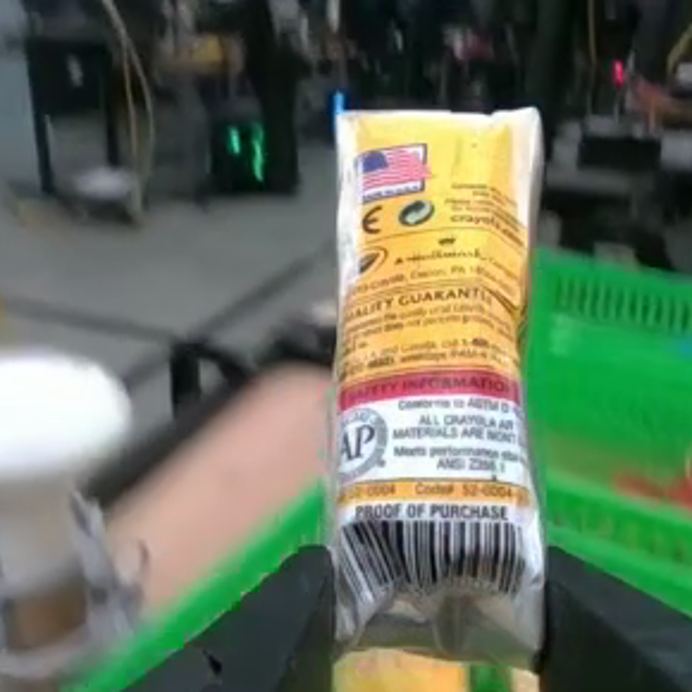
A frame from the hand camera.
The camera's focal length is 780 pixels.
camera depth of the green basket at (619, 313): 47.5 centimetres
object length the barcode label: 2.3 centimetres
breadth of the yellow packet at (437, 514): 2.5 centimetres
